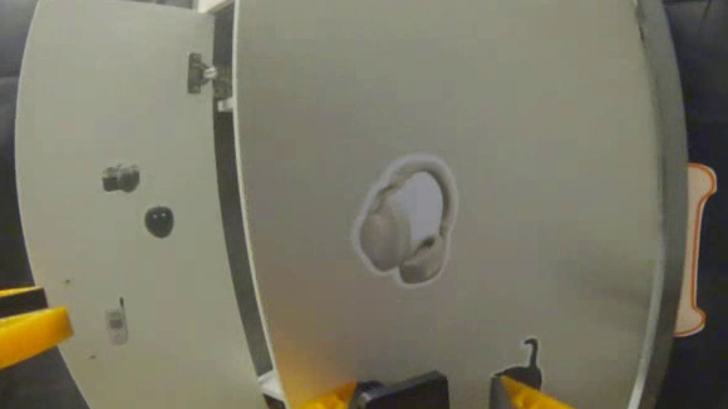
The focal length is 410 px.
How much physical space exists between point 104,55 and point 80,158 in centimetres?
13.0

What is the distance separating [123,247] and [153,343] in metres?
0.130

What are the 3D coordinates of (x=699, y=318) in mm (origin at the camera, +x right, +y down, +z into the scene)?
(466, 180, 396)

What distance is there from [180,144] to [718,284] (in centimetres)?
73.2

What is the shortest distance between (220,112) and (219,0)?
175mm

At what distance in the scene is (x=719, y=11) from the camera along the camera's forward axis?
31.2 cm

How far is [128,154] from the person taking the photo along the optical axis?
1.281 feet

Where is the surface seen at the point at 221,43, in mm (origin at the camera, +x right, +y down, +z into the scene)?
(-202, -249, 489)

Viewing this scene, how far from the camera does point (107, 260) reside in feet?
1.199

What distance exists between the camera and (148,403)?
378mm

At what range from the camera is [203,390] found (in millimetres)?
449

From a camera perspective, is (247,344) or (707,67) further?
(247,344)

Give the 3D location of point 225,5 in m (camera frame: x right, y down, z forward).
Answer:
(-0.194, -0.298, 0.453)

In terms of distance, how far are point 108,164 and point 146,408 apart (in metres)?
0.319

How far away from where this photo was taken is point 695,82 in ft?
1.178

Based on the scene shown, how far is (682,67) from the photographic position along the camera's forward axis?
36.6 centimetres

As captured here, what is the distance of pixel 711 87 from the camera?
347 millimetres

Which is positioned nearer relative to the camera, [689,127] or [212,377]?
[689,127]

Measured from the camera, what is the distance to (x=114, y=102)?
37.0cm

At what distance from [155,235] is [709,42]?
29.18 inches
